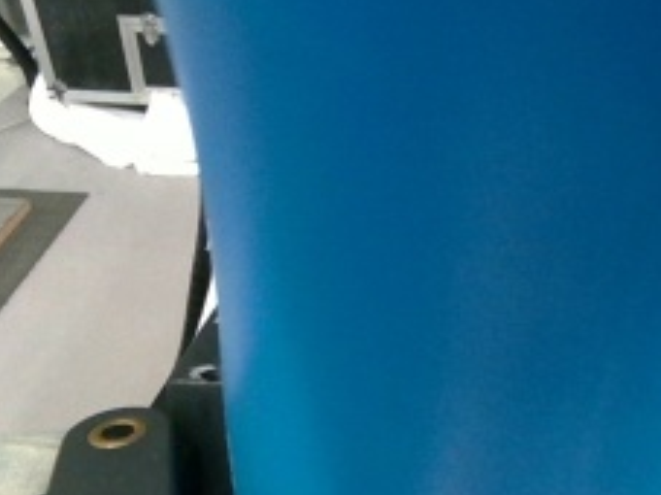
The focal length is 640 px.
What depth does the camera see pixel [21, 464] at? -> 39.1 cm
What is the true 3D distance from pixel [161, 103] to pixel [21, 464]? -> 160.6 cm
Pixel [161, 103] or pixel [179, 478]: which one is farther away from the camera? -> pixel [161, 103]
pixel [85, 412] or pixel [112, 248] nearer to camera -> pixel [85, 412]
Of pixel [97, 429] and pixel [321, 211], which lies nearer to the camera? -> pixel [321, 211]
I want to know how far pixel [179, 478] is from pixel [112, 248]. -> 151.1 cm
